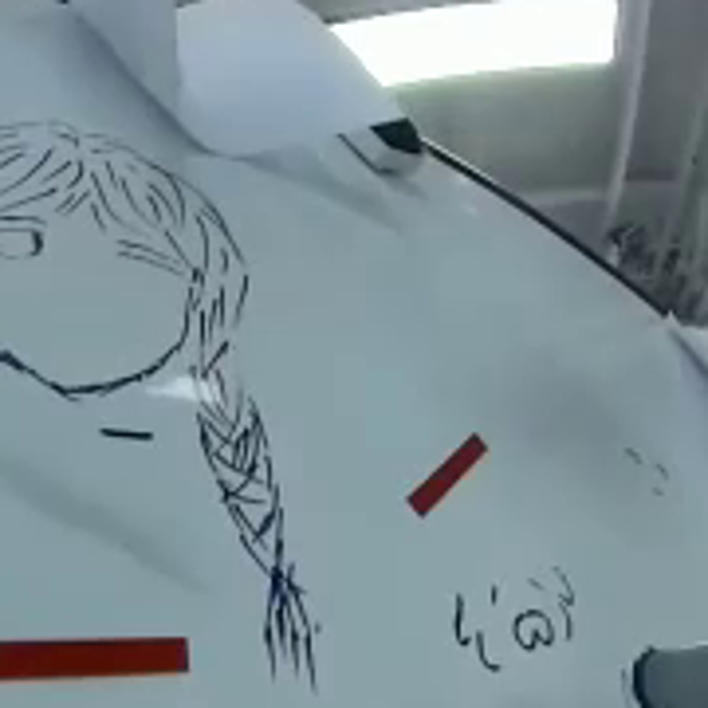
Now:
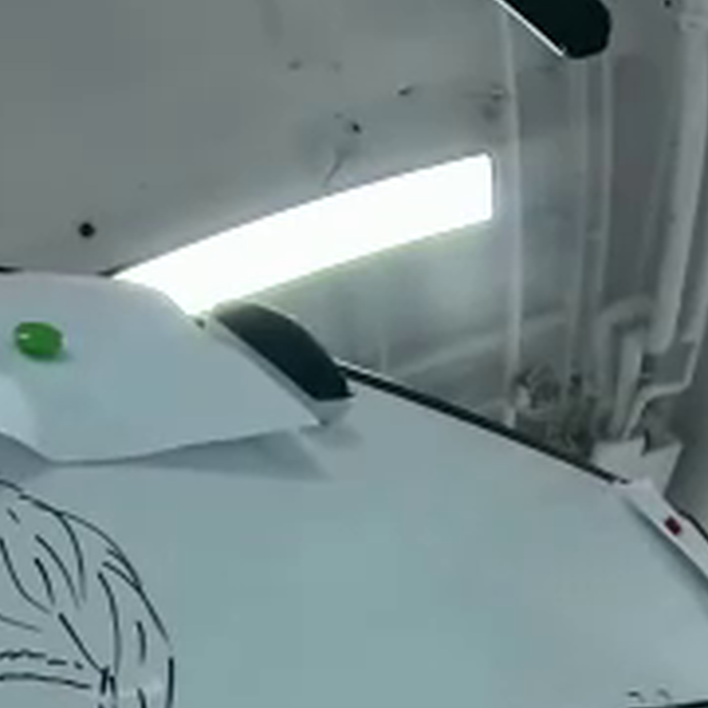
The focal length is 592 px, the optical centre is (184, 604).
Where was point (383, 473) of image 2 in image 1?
[440, 222]
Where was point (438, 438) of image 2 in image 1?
[500, 218]
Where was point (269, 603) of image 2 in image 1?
[326, 266]
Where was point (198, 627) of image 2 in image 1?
[269, 262]
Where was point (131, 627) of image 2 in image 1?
[218, 248]
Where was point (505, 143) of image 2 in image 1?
out of view
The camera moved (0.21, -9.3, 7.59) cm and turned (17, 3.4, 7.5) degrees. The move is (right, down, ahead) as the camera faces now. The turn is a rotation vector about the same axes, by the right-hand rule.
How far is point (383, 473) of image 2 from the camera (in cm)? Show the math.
In image 1: (440, 222)
Lens distortion: too large to triangulate
Estimated depth ≈ 37.5 cm
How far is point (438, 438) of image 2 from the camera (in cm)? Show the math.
In image 1: (500, 218)
Lens distortion: too large to triangulate
Estimated depth ≈ 46.9 cm
